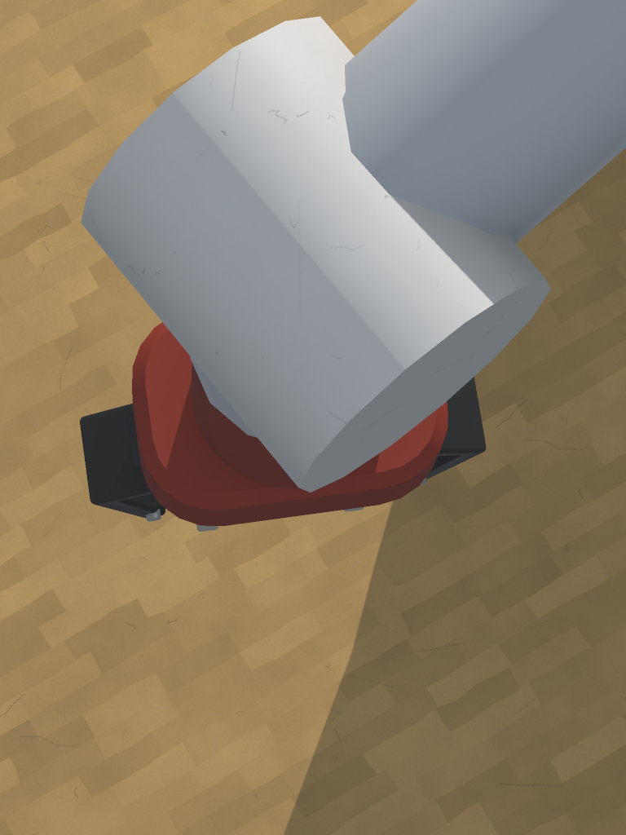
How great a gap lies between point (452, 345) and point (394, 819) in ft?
2.068

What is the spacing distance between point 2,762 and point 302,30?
65.4 centimetres

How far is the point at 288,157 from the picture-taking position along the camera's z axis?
565 millimetres

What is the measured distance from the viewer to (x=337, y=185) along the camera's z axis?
563 mm

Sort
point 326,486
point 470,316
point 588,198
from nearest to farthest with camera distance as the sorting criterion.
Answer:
point 470,316, point 326,486, point 588,198

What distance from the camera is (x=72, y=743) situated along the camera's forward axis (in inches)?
46.22

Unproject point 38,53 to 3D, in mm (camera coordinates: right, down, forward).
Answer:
(-134, -178, 1251)

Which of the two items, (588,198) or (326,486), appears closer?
(326,486)

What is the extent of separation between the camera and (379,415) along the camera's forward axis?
57.9cm

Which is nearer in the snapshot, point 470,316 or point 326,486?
point 470,316

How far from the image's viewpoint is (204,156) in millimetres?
566

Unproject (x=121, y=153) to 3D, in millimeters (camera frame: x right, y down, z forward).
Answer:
(-43, -59, 574)

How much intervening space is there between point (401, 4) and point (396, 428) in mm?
680

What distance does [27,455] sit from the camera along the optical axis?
1.205m

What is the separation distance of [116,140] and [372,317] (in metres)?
0.702

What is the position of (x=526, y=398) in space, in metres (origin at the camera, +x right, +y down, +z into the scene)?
(0.101, -0.009, 1.213)

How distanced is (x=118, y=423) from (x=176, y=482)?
0.051 metres

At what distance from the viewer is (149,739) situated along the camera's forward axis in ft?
3.854

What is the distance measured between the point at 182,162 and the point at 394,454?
17.0 cm

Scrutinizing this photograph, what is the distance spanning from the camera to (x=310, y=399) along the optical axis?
0.564 m

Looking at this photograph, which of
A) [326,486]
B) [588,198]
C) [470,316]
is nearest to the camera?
[470,316]

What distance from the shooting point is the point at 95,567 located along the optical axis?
119.3cm
